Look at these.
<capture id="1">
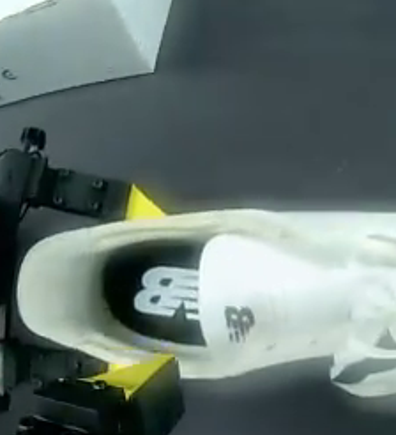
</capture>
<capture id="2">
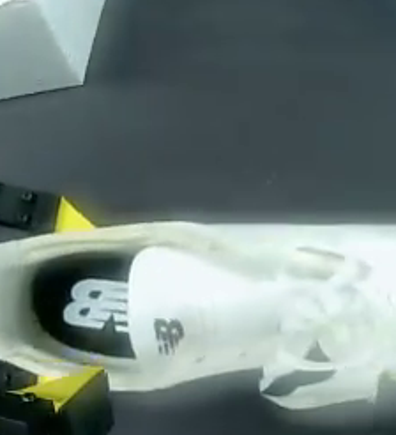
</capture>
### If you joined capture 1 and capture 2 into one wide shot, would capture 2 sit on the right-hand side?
yes

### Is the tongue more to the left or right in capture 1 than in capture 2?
right

